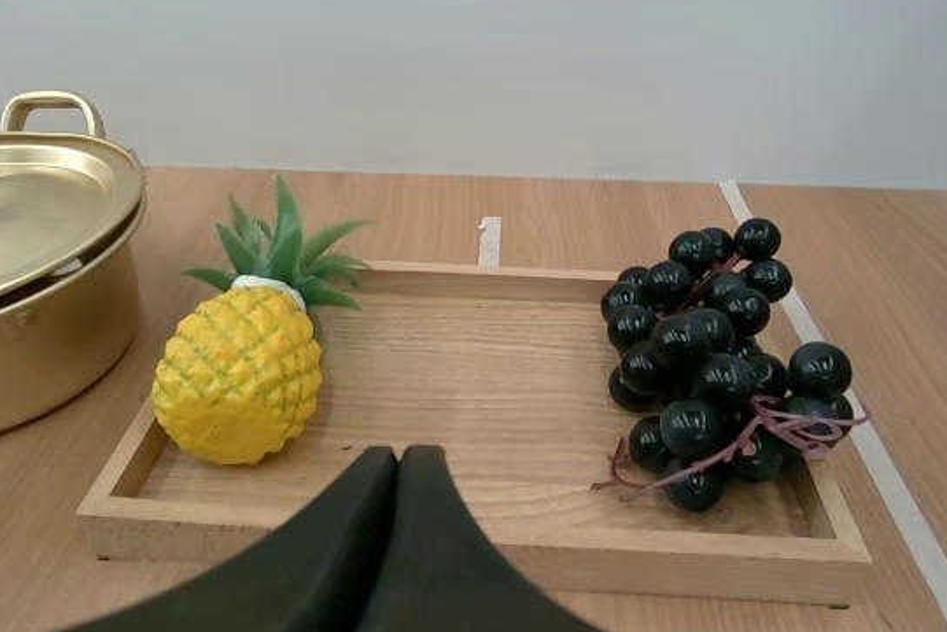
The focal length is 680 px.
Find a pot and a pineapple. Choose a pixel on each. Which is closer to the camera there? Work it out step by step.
Pot: at (28, 216), depth ≈ 28.8 cm
Pineapple: at (238, 377), depth ≈ 22.9 cm
Depths: 22.9 < 28.8
Answer: pineapple
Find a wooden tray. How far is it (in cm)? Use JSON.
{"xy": [484, 363], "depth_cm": 31.2}
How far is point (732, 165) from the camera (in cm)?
47.0
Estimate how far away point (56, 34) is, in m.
0.438
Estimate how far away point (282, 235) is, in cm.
29.5
